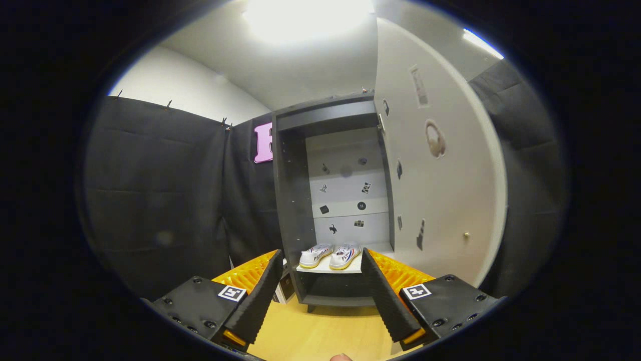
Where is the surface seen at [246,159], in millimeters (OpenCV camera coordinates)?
(-545, -218, 1016)

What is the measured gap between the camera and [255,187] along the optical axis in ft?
3.182

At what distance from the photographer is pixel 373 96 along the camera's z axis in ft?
1.343

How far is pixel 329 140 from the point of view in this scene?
0.718 meters

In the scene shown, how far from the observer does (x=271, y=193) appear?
0.934 metres

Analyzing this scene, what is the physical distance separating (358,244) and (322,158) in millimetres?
464

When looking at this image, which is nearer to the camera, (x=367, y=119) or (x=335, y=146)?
(x=367, y=119)

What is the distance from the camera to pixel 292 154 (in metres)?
0.602

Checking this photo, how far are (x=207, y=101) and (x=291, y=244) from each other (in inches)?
74.56

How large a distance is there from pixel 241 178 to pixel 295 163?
0.604m

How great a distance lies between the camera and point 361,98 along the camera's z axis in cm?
42.0

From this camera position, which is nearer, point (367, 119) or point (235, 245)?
point (367, 119)

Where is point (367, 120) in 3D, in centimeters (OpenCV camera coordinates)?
(13.8, -25.3, 48.9)

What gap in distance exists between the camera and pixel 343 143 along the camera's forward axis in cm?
70.1

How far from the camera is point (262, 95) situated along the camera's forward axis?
6.736 ft

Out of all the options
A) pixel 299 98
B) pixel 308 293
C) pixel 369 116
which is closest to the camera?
pixel 369 116

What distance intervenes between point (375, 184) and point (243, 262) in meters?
0.995
